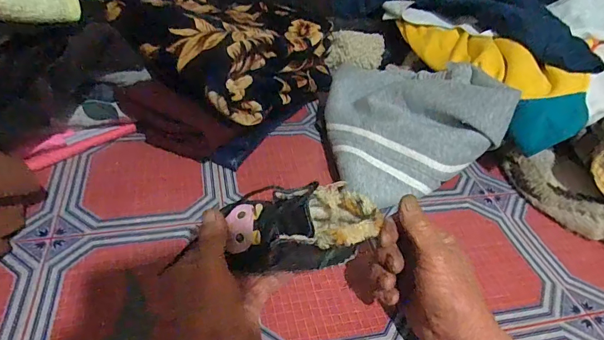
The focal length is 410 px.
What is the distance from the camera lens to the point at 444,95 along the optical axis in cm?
50.4

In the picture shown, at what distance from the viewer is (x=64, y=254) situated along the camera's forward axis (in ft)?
1.263

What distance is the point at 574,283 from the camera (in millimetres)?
421

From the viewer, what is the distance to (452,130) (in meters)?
0.479

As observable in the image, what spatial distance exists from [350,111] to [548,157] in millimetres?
256

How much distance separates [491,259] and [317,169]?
22.4 centimetres

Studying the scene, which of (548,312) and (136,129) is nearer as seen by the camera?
(548,312)

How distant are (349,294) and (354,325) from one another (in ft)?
0.108

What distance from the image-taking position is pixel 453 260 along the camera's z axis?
0.308 metres

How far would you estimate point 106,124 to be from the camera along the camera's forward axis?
49.8 centimetres

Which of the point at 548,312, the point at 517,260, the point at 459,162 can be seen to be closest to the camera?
the point at 548,312

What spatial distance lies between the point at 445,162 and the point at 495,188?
9.5cm

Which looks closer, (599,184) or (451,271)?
(451,271)

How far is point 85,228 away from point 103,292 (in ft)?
0.285

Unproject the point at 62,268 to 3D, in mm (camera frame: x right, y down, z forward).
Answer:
(-220, 90, 375)

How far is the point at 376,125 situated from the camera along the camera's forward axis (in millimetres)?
507

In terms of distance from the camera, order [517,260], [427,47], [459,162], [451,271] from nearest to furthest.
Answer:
[451,271] < [517,260] < [459,162] < [427,47]

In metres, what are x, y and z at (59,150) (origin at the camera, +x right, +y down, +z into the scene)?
(-0.283, -0.023, 0.477)

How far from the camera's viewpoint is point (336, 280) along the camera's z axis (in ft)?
1.295

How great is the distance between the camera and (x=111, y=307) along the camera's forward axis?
1.136 feet

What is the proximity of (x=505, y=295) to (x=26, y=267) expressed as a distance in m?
0.453

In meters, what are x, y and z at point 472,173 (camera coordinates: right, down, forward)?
(0.227, 0.004, 0.545)

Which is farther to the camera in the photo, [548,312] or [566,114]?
[566,114]
